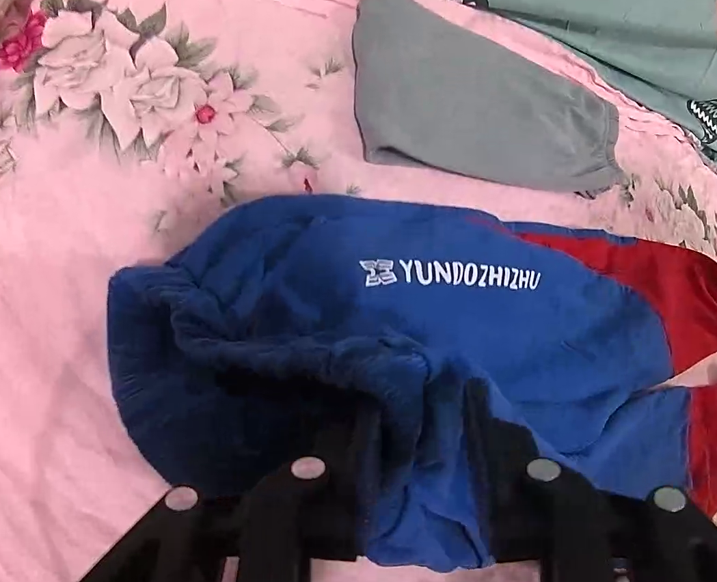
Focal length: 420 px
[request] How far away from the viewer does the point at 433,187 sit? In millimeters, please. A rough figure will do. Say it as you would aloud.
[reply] two hundred ninety-seven millimetres
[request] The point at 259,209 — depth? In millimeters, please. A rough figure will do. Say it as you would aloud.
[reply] two hundred twenty-five millimetres
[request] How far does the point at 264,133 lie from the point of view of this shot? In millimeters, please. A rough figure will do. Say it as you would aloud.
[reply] two hundred sixty-three millimetres
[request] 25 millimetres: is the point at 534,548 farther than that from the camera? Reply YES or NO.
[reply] YES
